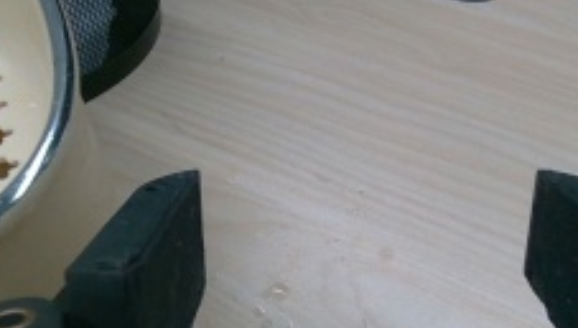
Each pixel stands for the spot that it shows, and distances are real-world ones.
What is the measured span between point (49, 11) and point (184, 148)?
0.503ft

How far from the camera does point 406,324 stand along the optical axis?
0.218m

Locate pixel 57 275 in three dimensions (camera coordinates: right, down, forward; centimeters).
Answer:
(-4.2, 2.0, 10.2)

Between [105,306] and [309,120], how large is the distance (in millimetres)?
237

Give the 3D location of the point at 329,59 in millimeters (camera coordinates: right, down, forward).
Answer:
(25, -63, 335)

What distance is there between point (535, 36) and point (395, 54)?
95mm

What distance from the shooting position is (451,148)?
0.283m

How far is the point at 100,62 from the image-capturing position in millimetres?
312

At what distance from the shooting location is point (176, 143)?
0.290m

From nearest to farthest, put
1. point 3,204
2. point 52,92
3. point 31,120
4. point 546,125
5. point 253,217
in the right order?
point 3,204
point 52,92
point 31,120
point 253,217
point 546,125

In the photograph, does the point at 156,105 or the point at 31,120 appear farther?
the point at 156,105

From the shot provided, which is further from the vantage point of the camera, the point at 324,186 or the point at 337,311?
the point at 324,186

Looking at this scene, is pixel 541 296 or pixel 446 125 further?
pixel 446 125

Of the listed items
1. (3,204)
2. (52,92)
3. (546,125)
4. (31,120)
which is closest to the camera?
(3,204)

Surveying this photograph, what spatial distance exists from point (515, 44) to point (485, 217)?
0.145 metres

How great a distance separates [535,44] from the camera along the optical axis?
0.343 metres

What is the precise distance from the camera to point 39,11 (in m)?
0.139

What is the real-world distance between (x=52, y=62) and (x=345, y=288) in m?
0.150

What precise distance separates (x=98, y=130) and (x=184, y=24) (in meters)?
0.105

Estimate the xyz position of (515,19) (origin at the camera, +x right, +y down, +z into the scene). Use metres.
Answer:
(0.152, -0.097, 0.363)

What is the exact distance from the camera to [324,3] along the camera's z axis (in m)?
0.378

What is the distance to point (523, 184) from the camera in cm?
26.6

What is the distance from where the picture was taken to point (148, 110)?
308 mm
